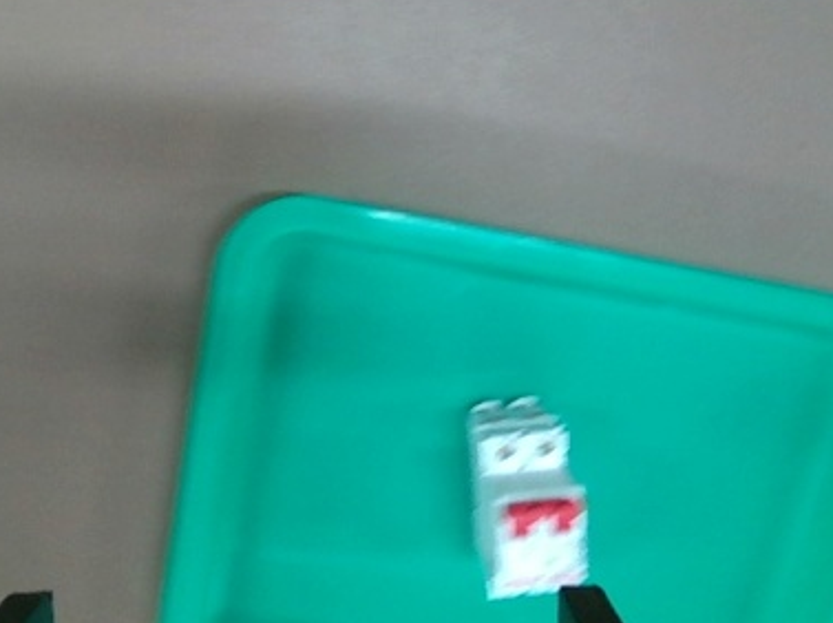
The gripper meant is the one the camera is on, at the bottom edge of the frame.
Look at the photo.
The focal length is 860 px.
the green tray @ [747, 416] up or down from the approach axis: down
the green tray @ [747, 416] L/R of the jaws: right
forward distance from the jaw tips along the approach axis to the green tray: 24.3 cm
